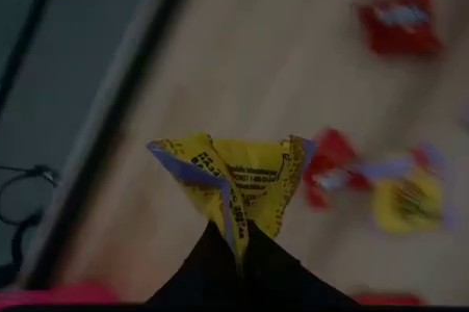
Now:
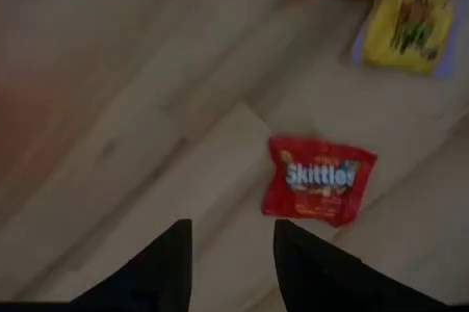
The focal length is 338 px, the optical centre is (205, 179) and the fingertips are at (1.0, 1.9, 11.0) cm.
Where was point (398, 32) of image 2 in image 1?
[400, 210]
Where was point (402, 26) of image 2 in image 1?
[400, 205]
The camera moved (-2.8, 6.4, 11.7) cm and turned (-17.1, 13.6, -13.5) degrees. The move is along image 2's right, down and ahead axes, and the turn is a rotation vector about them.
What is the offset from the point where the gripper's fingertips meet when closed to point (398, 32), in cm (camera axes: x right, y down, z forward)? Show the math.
Match in image 1: (400, 210)
Lens distortion: small
With the camera's turn undone = (400, 210) rotated by (17.1, -13.6, 13.5) degrees = (305, 142)
Shift in y = 142 - 32 = 110 px
Pixels from centre = 142 - 179 = -37 px
Depth = (focal length * move down - pixels from centre * move ahead) / shift = (338 * 6.4 - (-37) * 11.7) / 110 = (2163.2 - (-432.9)) / 110 = 2596.1 / 110 = 23.6 cm
Right of the camera: about 13.7 cm
Down from the camera: about -10.3 cm
Offset = (right, down, depth) - fingertips = (13.7, -10.3, 23.6) - (1.0, 1.9, 11.0) = (12.7, -12.2, 12.6) cm
Is that point where the fingertips would close? no
